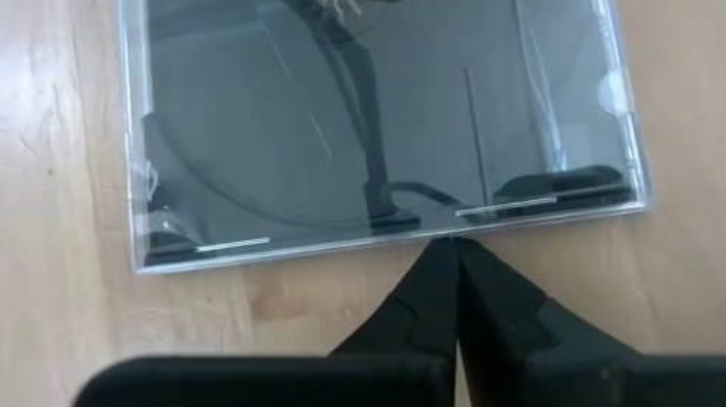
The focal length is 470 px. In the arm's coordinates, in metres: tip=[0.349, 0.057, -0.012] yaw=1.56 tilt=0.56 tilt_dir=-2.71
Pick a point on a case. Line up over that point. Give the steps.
Case: pixel (378, 94)
Going straight down, the gripper lands at: (456, 262)
Error right in the picture ≈ -0.017 m
Error up in the picture ≈ 0.040 m
Picture right, in the arm's axes = (cos(yaw), sin(yaw)) = (cos(1.56), sin(1.56)) = (0.011, 1.000)
Picture up, in the arm's axes = (-sin(yaw), cos(yaw)) = (-1.000, 0.011)
Move = error right · picture right + error up · picture up = -0.017 · (0.011, 1.000) + 0.040 · (-1.000, 0.011) = (-0.040, -0.017) m
Target = tip + move = (0.349, 0.057) + (-0.040, -0.017) = (0.309, 0.040) m
Distance to move = √((-0.040)² + (-0.017)²) = 0.043 m
Lined up already (within 0.02 m)? 0.043 ≥ 0.02, so no
